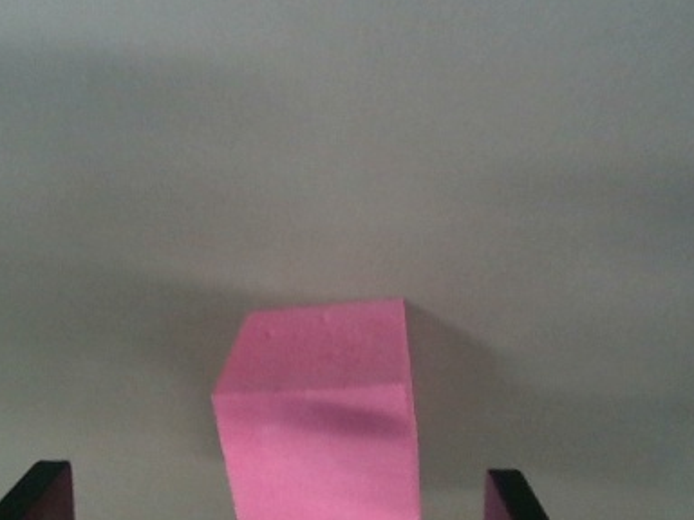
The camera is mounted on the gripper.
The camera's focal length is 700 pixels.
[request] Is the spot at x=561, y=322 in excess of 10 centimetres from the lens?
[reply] yes
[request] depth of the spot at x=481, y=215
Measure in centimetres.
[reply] about 24.6 centimetres
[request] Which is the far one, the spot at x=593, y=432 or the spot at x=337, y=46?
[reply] the spot at x=593, y=432
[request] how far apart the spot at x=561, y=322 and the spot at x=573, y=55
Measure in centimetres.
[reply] about 9.5 centimetres
